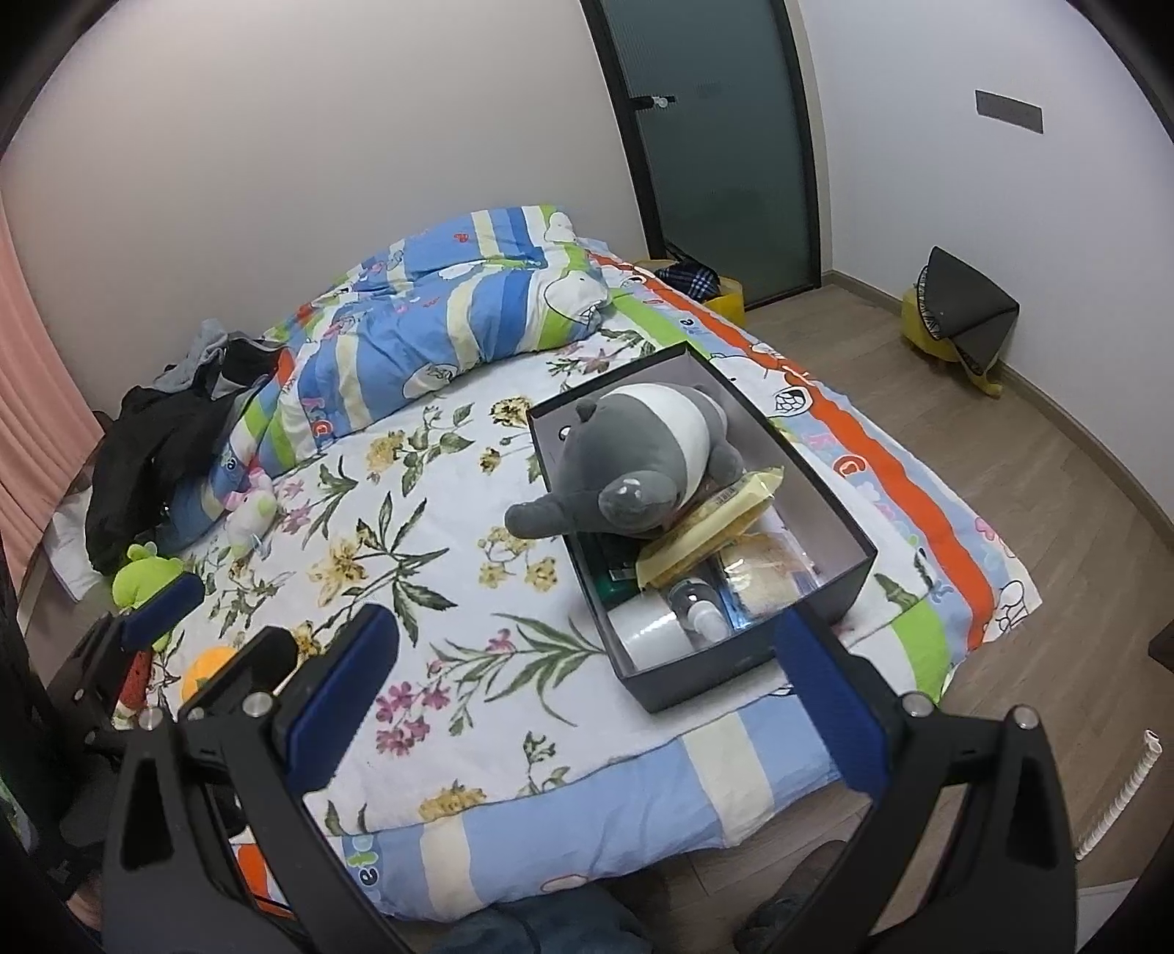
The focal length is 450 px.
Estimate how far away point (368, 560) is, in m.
0.551
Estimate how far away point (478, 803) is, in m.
0.308
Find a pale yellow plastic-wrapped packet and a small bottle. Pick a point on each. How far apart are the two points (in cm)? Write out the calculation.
Pale yellow plastic-wrapped packet: at (719, 518), depth: about 32.8 cm
Small bottle: at (695, 601), depth: about 32.3 cm
Offset in the image plane: about 6.5 cm
Depth offset = 32.8 - 32.3 = 0.5 cm
Total distance = sqrt(offset in the image plane^2 + depth offset^2) = sqrt(6.5^2 + 0.5^2) = 6.5 cm
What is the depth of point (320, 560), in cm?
58.0
